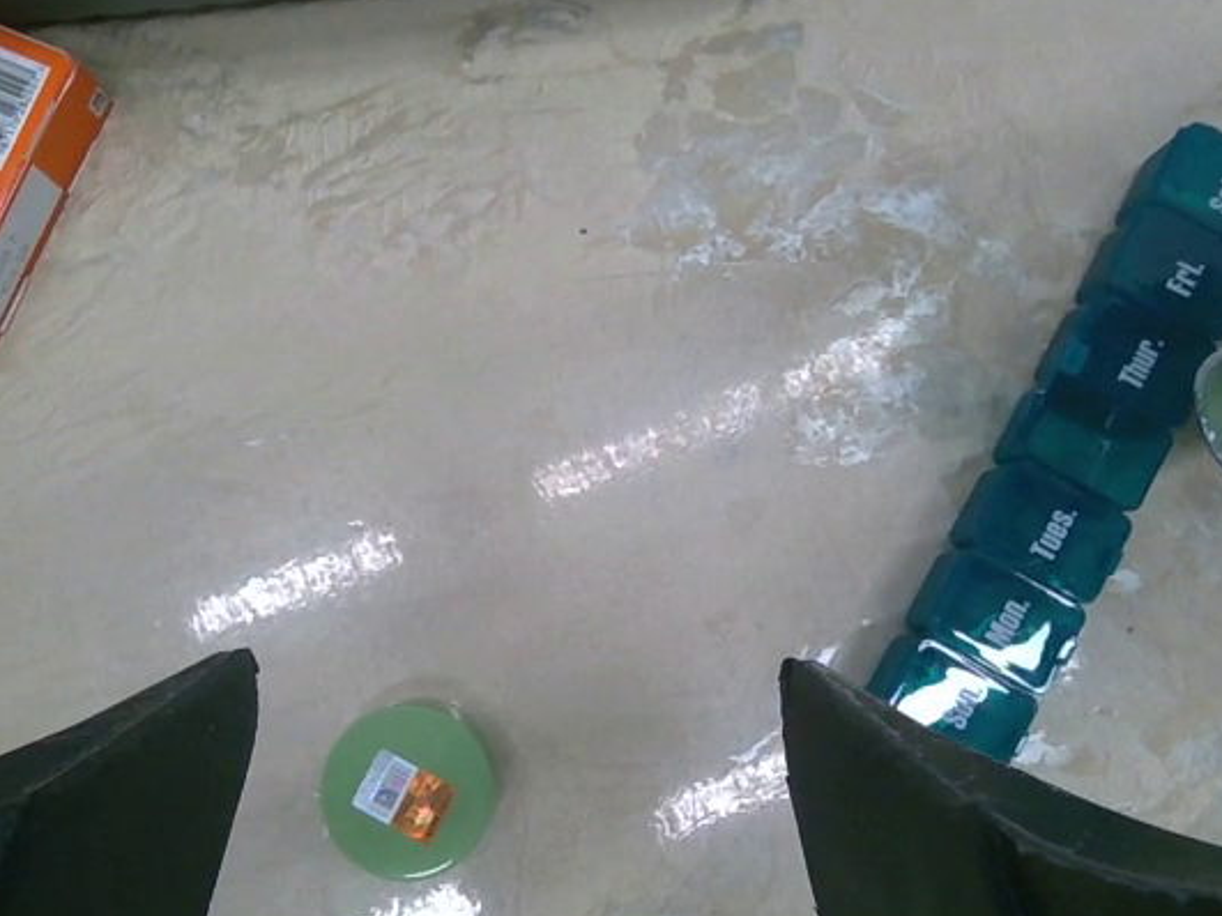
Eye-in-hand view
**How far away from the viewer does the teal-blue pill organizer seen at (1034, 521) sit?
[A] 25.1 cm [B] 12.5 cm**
A

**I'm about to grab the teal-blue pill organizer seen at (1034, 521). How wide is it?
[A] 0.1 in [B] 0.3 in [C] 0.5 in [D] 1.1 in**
D

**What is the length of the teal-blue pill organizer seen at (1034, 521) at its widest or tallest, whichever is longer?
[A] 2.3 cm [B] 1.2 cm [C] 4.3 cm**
C

